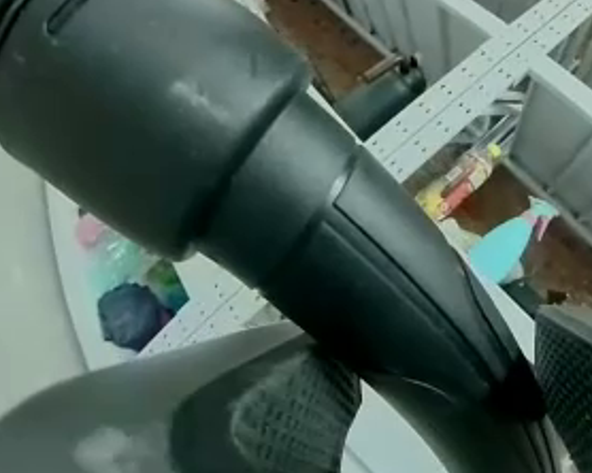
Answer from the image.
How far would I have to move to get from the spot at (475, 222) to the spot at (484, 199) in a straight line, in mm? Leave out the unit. 95
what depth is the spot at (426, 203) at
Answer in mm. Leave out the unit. 570
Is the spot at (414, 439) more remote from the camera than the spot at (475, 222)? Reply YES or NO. NO
